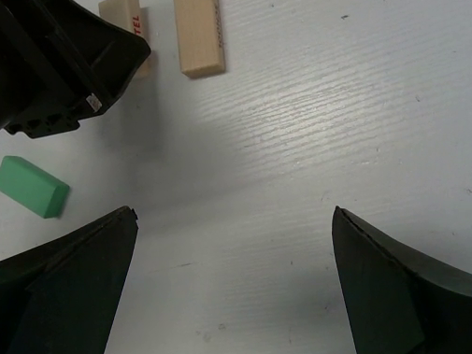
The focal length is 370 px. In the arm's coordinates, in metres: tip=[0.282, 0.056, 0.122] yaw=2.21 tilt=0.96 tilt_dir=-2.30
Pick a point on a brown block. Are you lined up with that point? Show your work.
Brown block: at (197, 5)
Where the gripper would land if it went straight down: (284, 207)
Offset right in the image ≈ -0.058 m
Offset up in the image ≈ 0.143 m
Image right, in the arm's axes = (cos(yaw), sin(yaw)) = (cos(2.21), sin(2.21)) = (-0.597, 0.803)
Image up, in the arm's axes = (-sin(yaw), cos(yaw)) = (-0.803, -0.597)
Move = offset right × image right + offset up × image up = -0.058 × (-0.597, 0.803) + 0.143 × (-0.803, -0.597) = (-0.080, -0.132) m
Goal = tip + move = (0.282, 0.056) + (-0.080, -0.132) = (0.202, -0.076) m
Length of the move = √((-0.080)² + (-0.132)²) = 0.154 m
Lined up (within 0.02 m)? 0.154 ≥ 0.02, so no
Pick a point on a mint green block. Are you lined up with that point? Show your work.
Mint green block: at (21, 180)
Where the gripper would land if it went straight down: (284, 207)
Offset right in the image ≈ -0.216 m
Offset up in the image ≈ 0.018 m
Image right, in the arm's axes = (cos(yaw), sin(yaw)) = (cos(2.21), sin(2.21)) = (-0.597, 0.803)
Image up, in the arm's axes = (-sin(yaw), cos(yaw)) = (-0.803, -0.597)
Move = offset right × image right + offset up × image up = -0.216 × (-0.597, 0.803) + 0.018 × (-0.803, -0.597) = (0.114, -0.184) m
Goal = tip + move = (0.282, 0.056) + (0.114, -0.184) = (0.396, -0.128) m
Length of the move = √(0.114² + (-0.184)²) = 0.216 m
Lined up (within 0.02 m)? 0.216 ≥ 0.02, so no
